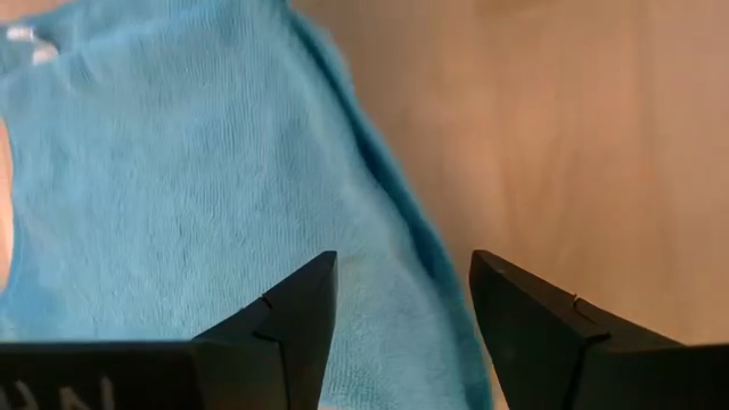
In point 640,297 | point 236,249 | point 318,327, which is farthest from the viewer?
point 236,249

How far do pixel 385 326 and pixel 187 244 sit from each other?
0.11 metres

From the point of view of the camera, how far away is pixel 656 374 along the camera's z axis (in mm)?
43

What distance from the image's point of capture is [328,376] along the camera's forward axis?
6.16 inches

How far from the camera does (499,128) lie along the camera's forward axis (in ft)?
0.42

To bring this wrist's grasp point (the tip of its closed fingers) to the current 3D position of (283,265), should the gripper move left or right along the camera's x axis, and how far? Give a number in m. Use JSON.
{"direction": "left", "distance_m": 0.048}

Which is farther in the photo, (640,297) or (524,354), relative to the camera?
(640,297)

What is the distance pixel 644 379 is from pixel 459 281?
0.09 m

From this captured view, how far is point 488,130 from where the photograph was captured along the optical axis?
0.13m

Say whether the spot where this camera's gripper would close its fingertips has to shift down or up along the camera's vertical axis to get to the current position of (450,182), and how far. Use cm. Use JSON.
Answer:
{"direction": "up", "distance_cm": 2.9}

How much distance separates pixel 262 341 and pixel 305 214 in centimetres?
10.1

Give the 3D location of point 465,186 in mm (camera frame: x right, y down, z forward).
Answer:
(35, -8, 133)

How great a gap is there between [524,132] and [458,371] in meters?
0.09

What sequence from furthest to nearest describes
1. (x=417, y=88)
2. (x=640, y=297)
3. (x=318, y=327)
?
1. (x=417, y=88)
2. (x=640, y=297)
3. (x=318, y=327)

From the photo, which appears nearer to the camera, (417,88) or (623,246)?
(623,246)

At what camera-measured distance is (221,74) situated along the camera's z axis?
6.79 inches

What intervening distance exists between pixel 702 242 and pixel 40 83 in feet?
1.10

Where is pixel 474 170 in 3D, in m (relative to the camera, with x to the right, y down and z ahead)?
(0.038, -0.014, 0.131)

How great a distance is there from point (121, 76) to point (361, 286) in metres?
0.17

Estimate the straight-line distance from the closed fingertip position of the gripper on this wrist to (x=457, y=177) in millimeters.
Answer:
45

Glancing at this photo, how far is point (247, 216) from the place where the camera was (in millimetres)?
169

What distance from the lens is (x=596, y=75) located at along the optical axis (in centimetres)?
11.6

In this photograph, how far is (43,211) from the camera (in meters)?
0.23

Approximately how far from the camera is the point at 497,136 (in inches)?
5.04

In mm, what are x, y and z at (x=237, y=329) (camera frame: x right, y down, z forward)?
(-22, 21, 63)

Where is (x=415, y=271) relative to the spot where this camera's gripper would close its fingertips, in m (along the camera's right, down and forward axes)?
(0.008, 0.005, 0.032)
